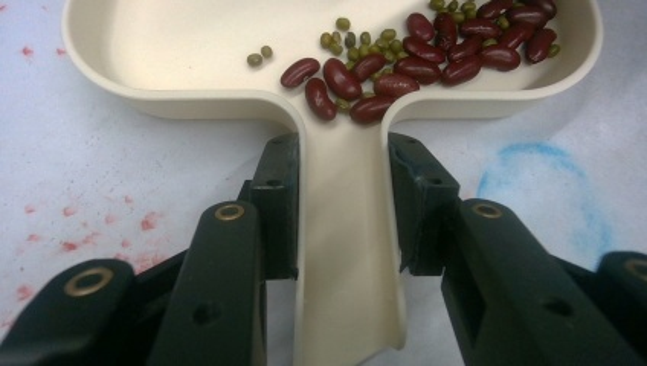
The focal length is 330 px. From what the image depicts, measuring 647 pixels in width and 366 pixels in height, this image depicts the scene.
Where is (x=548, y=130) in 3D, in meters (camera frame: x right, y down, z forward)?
(0.081, -0.019, 0.119)

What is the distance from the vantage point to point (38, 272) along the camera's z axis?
0.336 ft

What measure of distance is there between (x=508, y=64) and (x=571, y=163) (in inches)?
1.64

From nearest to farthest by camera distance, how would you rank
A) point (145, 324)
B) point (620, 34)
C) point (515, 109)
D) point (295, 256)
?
point (145, 324) → point (295, 256) → point (515, 109) → point (620, 34)

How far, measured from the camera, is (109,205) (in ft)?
0.356

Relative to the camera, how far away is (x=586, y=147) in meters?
0.118

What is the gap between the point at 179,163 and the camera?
0.113m

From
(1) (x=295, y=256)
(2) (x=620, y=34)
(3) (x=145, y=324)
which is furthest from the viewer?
(2) (x=620, y=34)

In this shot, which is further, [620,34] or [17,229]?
[620,34]

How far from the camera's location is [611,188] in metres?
0.114

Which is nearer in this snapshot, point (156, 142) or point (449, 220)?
point (449, 220)

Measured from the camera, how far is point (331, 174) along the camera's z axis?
0.104 meters

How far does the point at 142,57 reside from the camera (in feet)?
0.380

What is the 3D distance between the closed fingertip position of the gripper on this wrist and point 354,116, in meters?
0.017

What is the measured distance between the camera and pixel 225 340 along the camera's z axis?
39mm

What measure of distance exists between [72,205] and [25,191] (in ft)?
0.056

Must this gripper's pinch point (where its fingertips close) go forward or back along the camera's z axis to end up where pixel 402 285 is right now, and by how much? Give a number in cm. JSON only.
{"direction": "back", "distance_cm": 1.9}

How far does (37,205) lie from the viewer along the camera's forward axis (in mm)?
108

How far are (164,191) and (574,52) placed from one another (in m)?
0.142

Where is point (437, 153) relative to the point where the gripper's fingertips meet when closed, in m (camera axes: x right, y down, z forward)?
(0.034, -0.006, 0.007)

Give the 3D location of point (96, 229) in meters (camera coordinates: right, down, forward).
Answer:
(-0.073, 0.015, 0.106)

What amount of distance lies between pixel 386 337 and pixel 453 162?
62mm

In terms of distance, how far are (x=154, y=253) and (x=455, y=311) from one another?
8.9 cm

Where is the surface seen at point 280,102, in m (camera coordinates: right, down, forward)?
(-0.012, -0.023, 0.093)

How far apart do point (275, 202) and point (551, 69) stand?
0.349 feet

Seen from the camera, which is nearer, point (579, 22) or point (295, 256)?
point (295, 256)

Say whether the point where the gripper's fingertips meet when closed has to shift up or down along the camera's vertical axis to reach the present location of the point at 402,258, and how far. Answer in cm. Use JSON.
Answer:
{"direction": "down", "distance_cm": 2.3}
